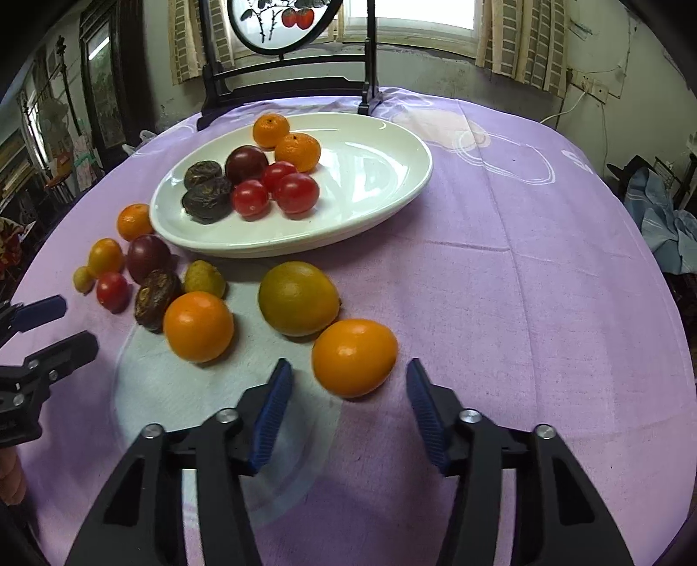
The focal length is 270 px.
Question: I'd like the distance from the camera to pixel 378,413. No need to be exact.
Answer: Around 12 centimetres.

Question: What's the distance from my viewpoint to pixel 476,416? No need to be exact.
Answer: Around 7 centimetres.

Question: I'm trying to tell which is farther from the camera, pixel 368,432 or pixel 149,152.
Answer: Pixel 149,152.

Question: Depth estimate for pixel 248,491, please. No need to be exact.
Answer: Around 9 centimetres.

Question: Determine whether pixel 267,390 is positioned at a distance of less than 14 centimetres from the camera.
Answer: Yep.

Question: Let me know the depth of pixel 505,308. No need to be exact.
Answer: Around 15 centimetres.

